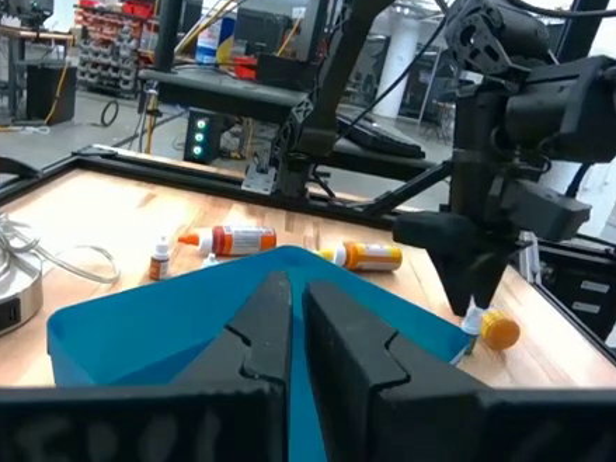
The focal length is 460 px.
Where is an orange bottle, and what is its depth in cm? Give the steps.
Location: (233, 239)
Opposite edges: (178, 241), (275, 241)
Apparent span = 275 - 178 = 97 px
Actual span ≈ 13.1 cm
Depth = focal length * actual span / apparent span = 460 * 13.1 / 97 = 62.1 cm
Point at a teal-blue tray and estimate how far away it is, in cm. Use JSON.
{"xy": [126, 337], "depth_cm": 33.4}
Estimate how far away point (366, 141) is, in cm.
182.7
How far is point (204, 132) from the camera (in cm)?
309.7
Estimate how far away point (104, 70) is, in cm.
459.4
